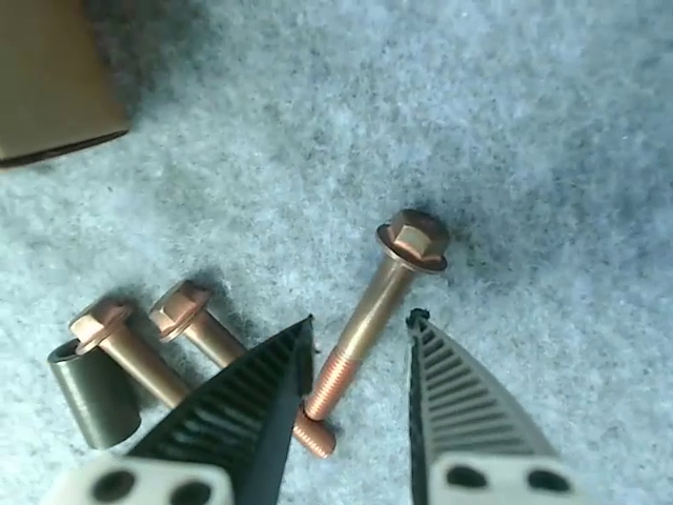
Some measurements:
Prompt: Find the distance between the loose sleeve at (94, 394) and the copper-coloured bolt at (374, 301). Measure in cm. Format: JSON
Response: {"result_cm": 9.3}

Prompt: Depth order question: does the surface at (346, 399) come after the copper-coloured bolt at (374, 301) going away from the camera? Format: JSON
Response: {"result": true}

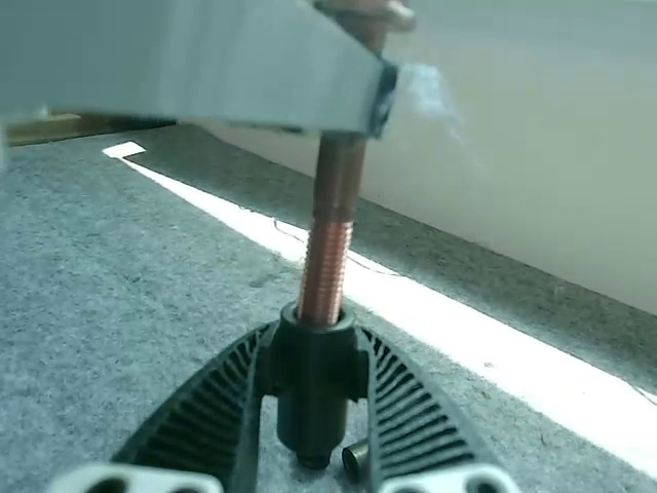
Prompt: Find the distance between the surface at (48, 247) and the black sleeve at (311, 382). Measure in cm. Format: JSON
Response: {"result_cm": 36.9}

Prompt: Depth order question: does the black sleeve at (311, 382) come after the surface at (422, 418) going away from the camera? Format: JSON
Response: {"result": true}

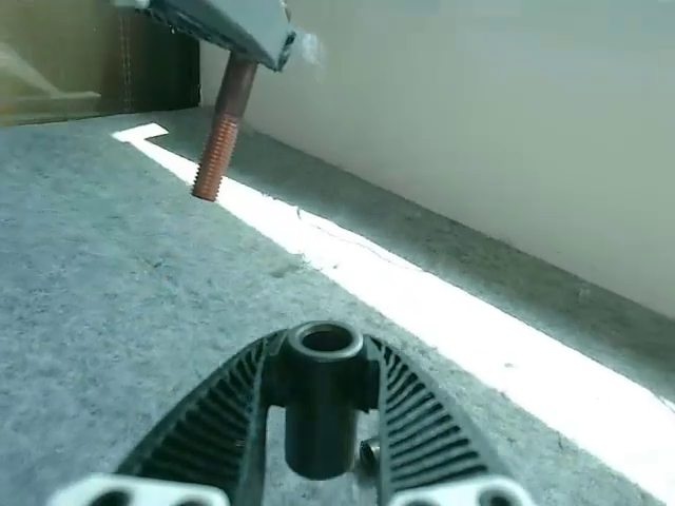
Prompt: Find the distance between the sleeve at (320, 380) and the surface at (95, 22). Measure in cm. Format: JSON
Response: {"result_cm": 74.8}

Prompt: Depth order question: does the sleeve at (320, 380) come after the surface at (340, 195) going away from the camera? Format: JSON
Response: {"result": false}

